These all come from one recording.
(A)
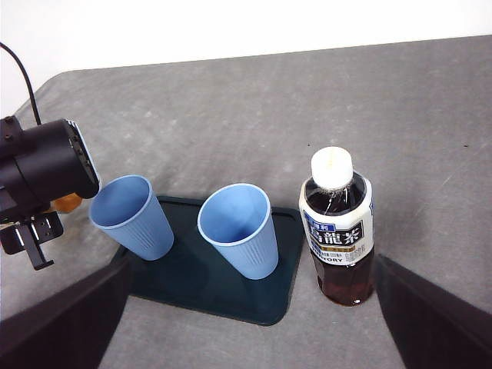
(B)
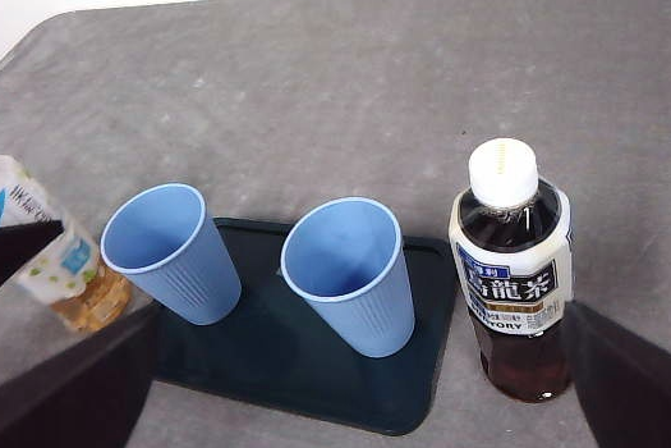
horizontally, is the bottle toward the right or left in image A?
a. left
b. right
b
